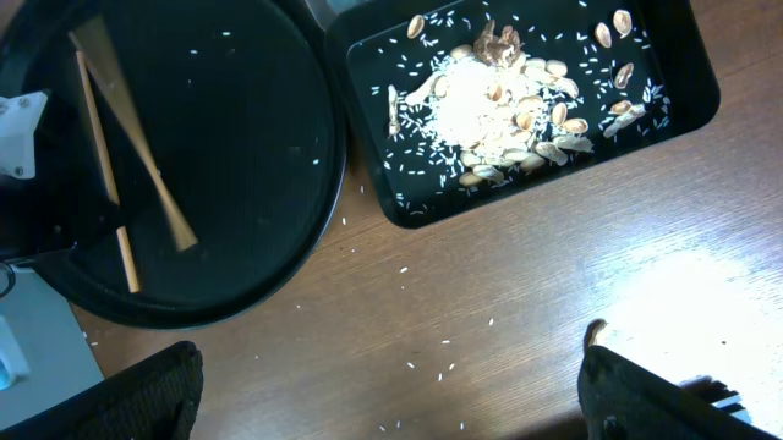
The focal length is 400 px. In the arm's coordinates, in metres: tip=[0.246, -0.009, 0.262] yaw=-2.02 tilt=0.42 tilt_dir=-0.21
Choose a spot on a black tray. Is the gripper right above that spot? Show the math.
Black tray: at (673, 61)
Spot straight below the gripper: (420, 250)
Error right in the image ≈ 0.205 m
Error up in the image ≈ 0.160 m
Image right, in the arm's axes = (cos(yaw), sin(yaw)) = (cos(-2.02), sin(-2.02)) = (-0.434, -0.901)
Image up, in the arm's axes = (-sin(yaw), cos(yaw)) = (0.901, -0.434)
Move = error right · image right + error up · image up = 0.205 · (-0.434, -0.901) + 0.160 · (0.901, -0.434) = (0.055, -0.254) m
New position = tip + move = (0.246, -0.009) + (0.055, -0.254) = (0.301, -0.263) m
Length of the move = √(0.055² + (-0.254)²) = 0.260 m
Lined up (within 0.02 m)? 0.260 ≥ 0.02, so no
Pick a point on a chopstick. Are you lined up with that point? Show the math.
Chopstick: at (104, 160)
Spot straight below the gripper: (420, 250)
Error right in the image ≈ -0.313 m
Error up in the image ≈ 0.083 m
Image right, in the arm's axes = (cos(yaw), sin(yaw)) = (cos(-2.02), sin(-2.02)) = (-0.434, -0.901)
Image up, in the arm's axes = (-sin(yaw), cos(yaw)) = (0.901, -0.434)
Move = error right · image right + error up · image up = -0.313 · (-0.434, -0.901) + 0.083 · (0.901, -0.434) = (0.211, 0.246) m
New position = tip + move = (0.246, -0.009) + (0.211, 0.246) = (0.457, 0.237) m
Length of the move = √(0.211² + 0.246²) = 0.324 m
Lined up (within 0.02 m)? 0.324 ≥ 0.02, so no
